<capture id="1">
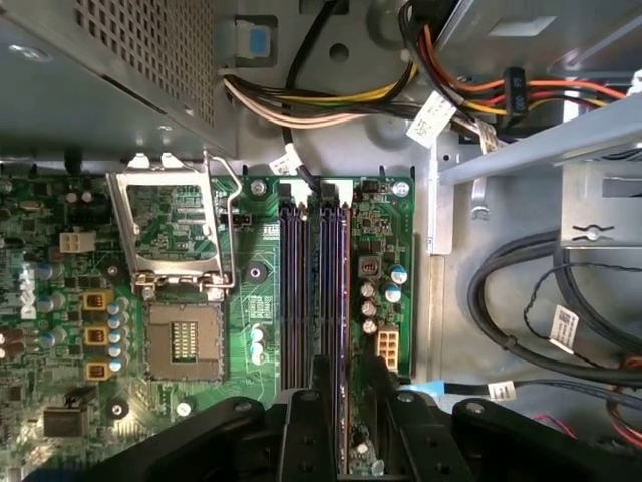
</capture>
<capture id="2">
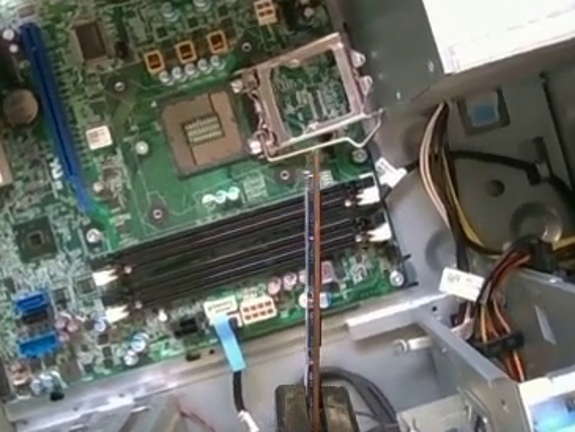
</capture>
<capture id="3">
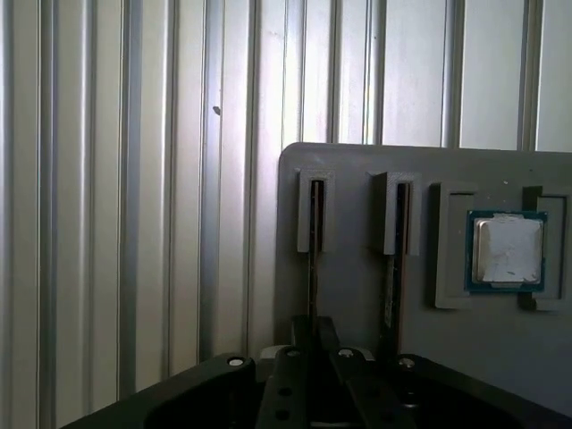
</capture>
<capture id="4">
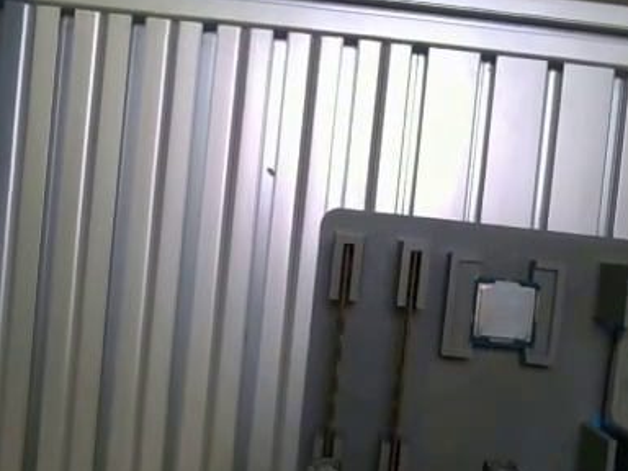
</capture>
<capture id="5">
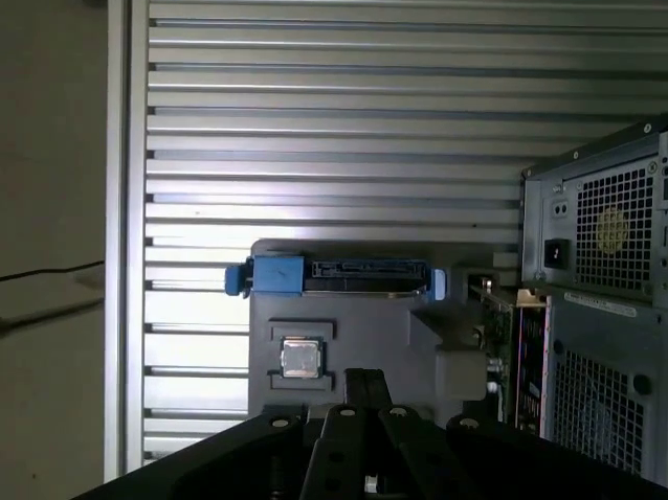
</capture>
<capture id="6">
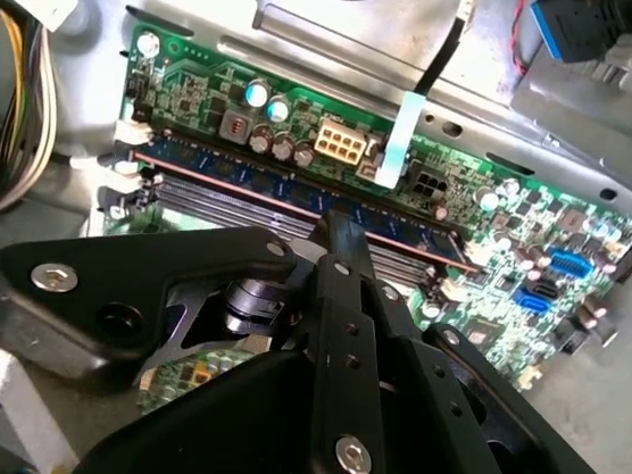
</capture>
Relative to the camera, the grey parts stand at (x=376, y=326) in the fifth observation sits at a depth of 36.8 centimeters.
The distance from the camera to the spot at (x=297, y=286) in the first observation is 19.8 centimeters.
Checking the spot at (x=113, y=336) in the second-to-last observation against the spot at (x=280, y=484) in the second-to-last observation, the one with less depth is the spot at (x=280, y=484) in the second-to-last observation.
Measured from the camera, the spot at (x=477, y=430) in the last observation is 7.8 centimeters away.
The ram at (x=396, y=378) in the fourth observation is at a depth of 35.7 centimeters.
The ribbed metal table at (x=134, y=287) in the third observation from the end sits 37.3 centimeters from the camera.
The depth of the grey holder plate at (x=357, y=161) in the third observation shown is 16.7 centimeters.
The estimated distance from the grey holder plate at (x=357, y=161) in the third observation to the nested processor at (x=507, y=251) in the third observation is 7.8 centimeters.
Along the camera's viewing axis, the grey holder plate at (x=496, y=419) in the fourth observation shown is 35.5 centimeters out.
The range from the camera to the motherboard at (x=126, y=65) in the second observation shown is 34.8 centimeters.
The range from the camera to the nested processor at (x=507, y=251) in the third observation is 15.8 centimeters.
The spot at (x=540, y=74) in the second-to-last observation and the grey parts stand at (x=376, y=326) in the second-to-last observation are 27.2 centimeters apart.
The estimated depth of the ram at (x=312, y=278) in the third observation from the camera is 15.5 centimeters.
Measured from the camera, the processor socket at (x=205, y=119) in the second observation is 34.8 centimeters away.
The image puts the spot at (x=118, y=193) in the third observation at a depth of 17.3 centimeters.
